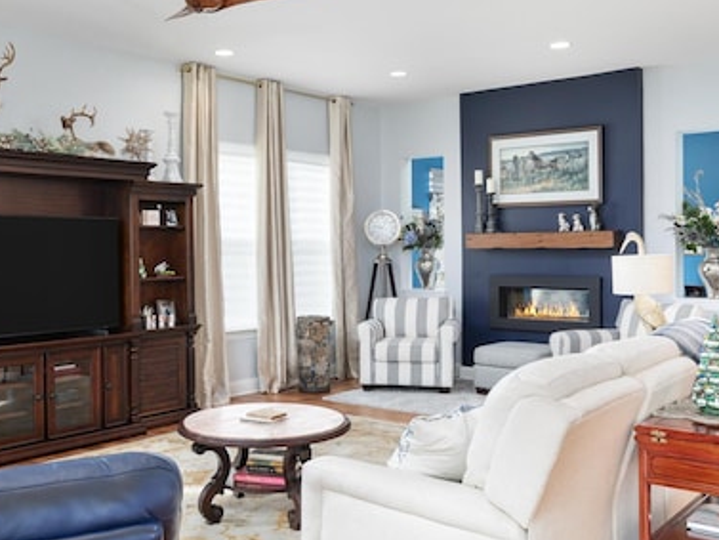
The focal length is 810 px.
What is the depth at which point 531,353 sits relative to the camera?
6.98m

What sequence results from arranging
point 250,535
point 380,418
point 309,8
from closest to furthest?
point 250,535, point 309,8, point 380,418

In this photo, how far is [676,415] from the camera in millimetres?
2649

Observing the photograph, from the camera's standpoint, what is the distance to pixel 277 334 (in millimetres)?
7267

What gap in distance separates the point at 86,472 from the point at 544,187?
679 cm

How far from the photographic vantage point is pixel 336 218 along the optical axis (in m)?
8.09

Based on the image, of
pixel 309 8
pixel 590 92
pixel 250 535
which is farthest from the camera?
pixel 590 92

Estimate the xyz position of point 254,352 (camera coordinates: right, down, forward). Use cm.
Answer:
(-95, 74, 726)

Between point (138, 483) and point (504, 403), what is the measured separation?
1222 millimetres

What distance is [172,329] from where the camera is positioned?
234 inches

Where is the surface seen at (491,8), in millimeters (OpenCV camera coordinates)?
(836, -1674, 5205)

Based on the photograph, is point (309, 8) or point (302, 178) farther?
point (302, 178)

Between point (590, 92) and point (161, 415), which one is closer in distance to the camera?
point (161, 415)

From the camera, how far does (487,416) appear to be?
235 cm

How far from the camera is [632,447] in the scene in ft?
8.84

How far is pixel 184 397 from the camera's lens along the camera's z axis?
19.9 feet

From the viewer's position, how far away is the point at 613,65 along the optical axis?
23.0 feet

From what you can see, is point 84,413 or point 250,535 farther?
point 84,413

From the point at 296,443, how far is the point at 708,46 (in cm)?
477

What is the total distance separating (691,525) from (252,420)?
81.7 inches

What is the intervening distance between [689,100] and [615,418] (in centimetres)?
530

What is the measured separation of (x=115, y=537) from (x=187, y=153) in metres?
5.50

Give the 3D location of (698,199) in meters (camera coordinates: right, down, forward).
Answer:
(2.91, -0.61, 7.15)
